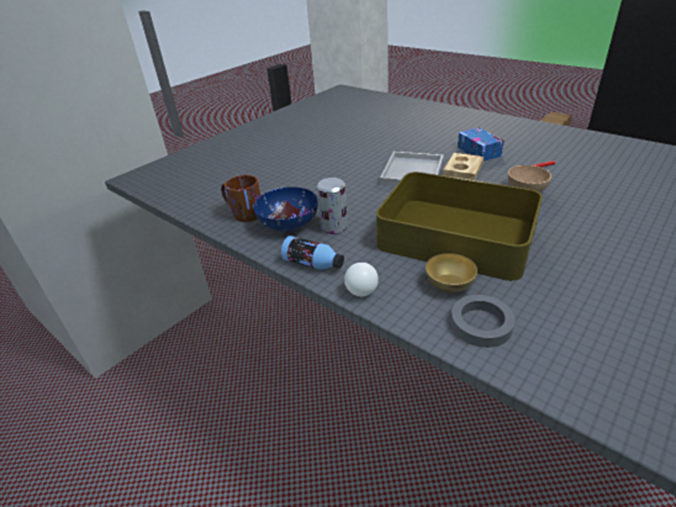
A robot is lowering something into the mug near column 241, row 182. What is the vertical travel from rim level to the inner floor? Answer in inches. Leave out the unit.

3.7

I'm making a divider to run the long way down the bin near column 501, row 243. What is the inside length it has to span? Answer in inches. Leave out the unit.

12.4

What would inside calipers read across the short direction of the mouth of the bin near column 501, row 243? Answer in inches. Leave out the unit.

9.0

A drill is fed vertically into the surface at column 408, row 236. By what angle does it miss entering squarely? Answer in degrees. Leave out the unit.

90

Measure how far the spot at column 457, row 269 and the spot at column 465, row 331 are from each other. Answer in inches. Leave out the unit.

7.2

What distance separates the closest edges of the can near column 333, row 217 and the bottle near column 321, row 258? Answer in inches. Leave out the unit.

3.4

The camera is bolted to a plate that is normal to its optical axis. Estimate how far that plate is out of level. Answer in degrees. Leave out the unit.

54

